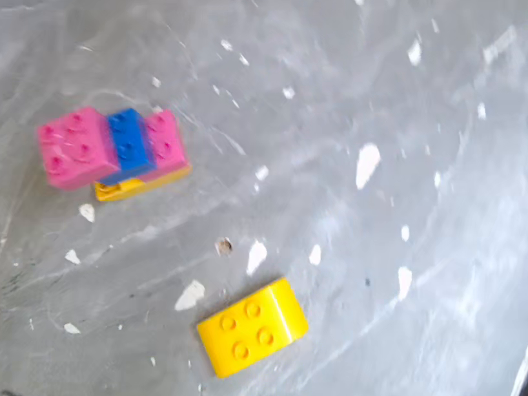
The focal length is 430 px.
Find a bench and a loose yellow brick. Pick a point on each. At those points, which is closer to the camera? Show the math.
Bench: at (382, 124), depth: about 28.3 cm
Loose yellow brick: at (253, 327), depth: about 25.5 cm
Comparison: 25.5 < 28.3
Closer to the camera: loose yellow brick
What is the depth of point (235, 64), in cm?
30.5
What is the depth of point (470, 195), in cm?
26.8
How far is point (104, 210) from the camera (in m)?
0.298
